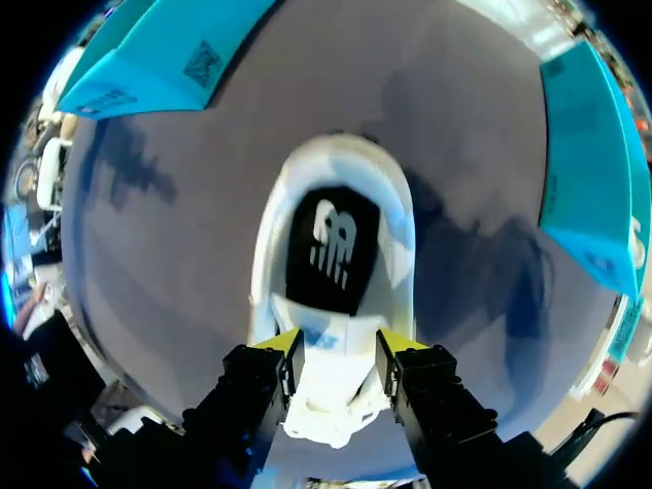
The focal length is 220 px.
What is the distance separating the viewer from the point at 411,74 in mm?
157

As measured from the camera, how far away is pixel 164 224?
20.3 cm

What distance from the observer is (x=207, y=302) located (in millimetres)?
213

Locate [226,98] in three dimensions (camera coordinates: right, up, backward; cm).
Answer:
(-10.9, 15.5, -17.4)

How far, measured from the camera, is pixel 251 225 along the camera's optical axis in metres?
0.20

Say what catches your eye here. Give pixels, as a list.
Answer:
- white tongue [331,369]
- shoe [337,161]
- insole [331,249]

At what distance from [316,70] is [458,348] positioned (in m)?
0.34

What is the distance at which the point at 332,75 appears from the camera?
16.4cm

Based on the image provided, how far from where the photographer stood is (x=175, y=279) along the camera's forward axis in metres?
0.21

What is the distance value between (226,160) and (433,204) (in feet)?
0.66

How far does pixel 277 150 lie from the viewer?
7.14 inches

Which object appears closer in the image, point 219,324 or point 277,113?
point 277,113

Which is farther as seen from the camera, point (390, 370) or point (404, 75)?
point (404, 75)

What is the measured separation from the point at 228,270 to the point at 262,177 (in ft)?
0.32

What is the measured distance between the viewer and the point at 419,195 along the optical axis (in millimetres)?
179

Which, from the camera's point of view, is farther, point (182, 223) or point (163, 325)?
point (163, 325)

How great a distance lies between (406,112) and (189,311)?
0.32 m

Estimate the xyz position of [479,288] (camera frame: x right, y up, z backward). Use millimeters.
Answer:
(164, -47, -188)
